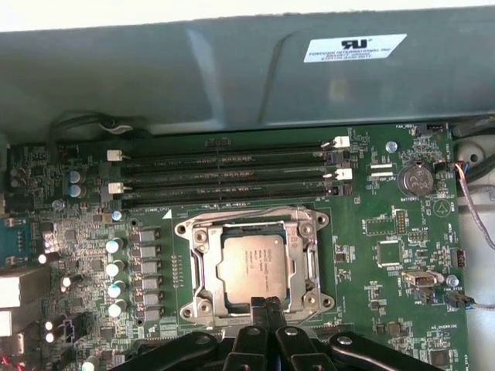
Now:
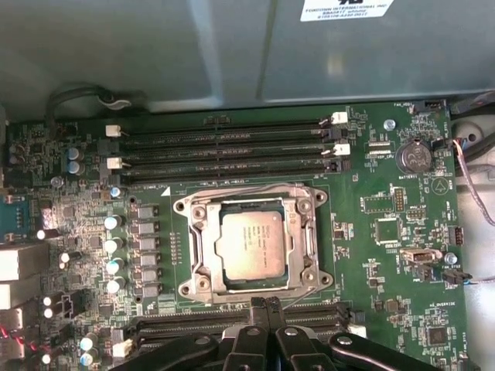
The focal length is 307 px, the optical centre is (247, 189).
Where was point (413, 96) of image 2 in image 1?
[415, 118]
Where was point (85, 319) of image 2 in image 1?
[86, 342]
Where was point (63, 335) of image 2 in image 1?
[64, 360]
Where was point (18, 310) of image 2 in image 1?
[20, 335]
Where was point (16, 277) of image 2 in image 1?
[17, 304]
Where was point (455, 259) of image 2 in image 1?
[456, 281]
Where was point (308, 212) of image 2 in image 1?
[310, 235]
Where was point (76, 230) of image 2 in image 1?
[77, 253]
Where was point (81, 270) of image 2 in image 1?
[82, 293]
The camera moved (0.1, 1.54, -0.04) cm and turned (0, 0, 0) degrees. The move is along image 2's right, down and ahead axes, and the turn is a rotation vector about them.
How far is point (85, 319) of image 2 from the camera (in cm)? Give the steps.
In image 1: (86, 342)
Lens distortion: small
Corrected for the turn = (86, 342) rotated by (0, 0, 0) degrees = (86, 342)
Disparity in y = 342 − 319 = 23 px
Pixels from centre = 342 − 189 = 153 px
Depth = (focal length × move down − pixels from centre × move ahead) / disparity = (307 × 1.54 − 153 × (-0.04)) / 23 = (472.78 − (-6.12)) / 23 = 478.9 / 23 = 20.8 cm
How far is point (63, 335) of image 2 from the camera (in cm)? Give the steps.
In image 1: (64, 360)
Lens distortion: small
Corrected for the turn = (64, 360) rotated by (0, 0, 0) degrees = (64, 360)
Disparity in y = 360 − 335 = 25 px
Pixels from centre = 360 − 189 = 171 px
Depth = (focal length × move down − pixels from centre × move ahead) / disparity = (307 × 1.54 − 171 × (-0.04)) / 25 = (472.78 − (-6.84)) / 25 = 479.62 / 25 = 19.2 cm
